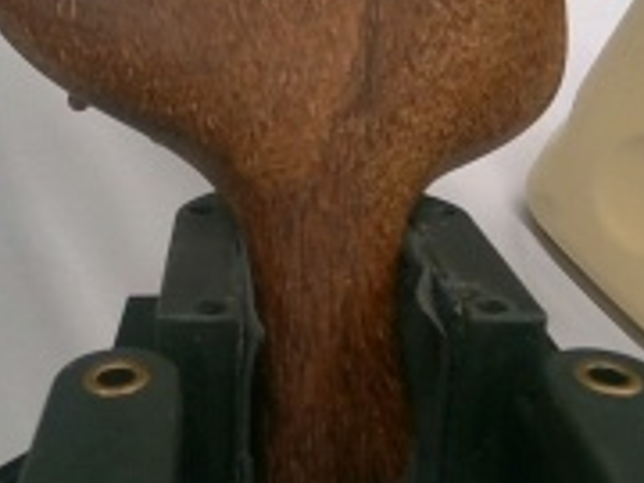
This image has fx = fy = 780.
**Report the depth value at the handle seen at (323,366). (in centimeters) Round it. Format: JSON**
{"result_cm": 9}

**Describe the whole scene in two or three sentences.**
A brown object that looks wooden, with a narrow neck that widens toward the top of the view, sits between two dark gripper fingers. Behind it is a plain white surface. Part of a smooth cream-coloured object is visible at the right edge.

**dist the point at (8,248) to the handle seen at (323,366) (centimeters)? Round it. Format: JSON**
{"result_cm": 14}

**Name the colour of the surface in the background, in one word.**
White

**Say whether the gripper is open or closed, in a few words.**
Partly open, around a brown object

